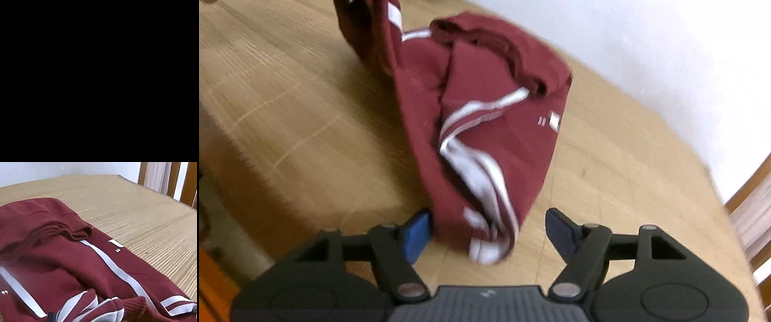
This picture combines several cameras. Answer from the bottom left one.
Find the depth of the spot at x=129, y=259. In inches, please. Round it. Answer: 13 inches
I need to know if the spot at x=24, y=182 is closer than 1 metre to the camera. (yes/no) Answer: Yes
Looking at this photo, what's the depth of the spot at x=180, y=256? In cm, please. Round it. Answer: 40 centimetres
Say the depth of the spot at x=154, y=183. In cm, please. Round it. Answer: 155 centimetres
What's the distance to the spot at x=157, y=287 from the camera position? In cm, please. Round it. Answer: 27 centimetres
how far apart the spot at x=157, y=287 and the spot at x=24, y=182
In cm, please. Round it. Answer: 70 centimetres
